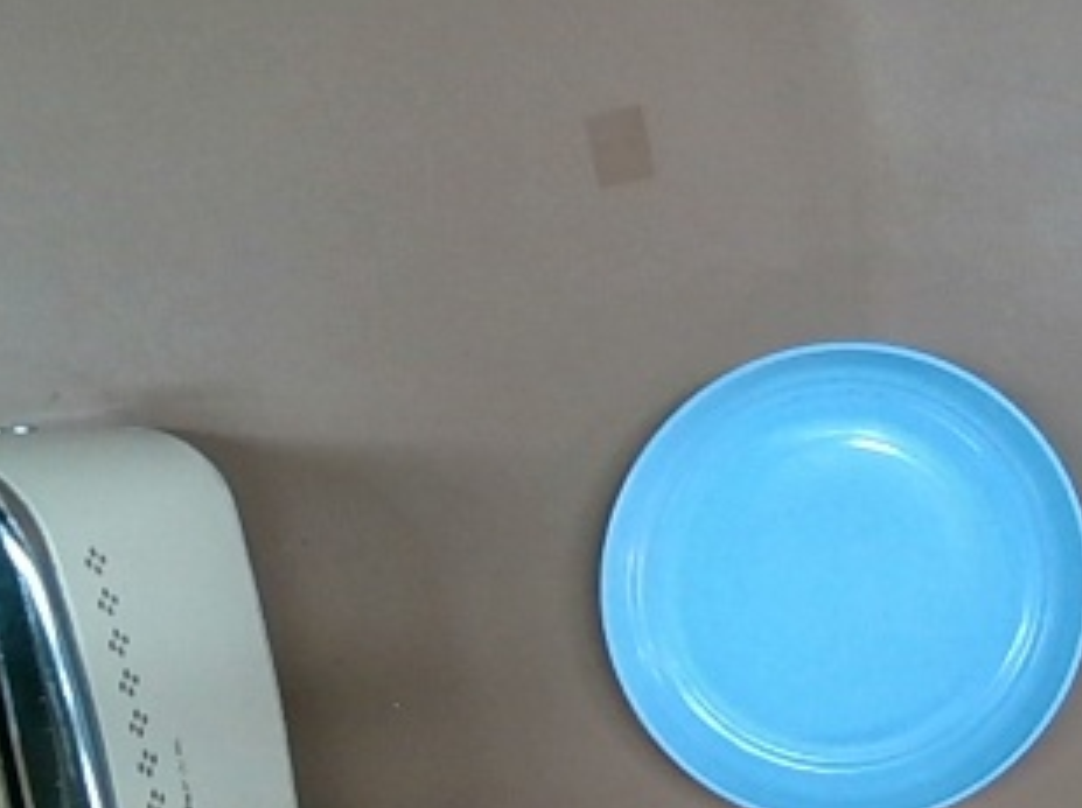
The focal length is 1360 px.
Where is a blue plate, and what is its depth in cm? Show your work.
Pixel: (845, 561)
Edges: (674, 757), (1018, 413)
Size in pixels = √((1018 - 674)² + (757 - 413)²) = 486 px
Actual size ≈ 19.9 cm
Depth = focal length × actual size / size in pixels = 1360 × 19.9 / 486 = 55.7 cm
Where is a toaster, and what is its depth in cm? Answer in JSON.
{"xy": [50, 582], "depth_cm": 39.6}
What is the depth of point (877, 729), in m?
0.57
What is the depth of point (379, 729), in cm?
58.0
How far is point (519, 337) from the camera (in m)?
0.56
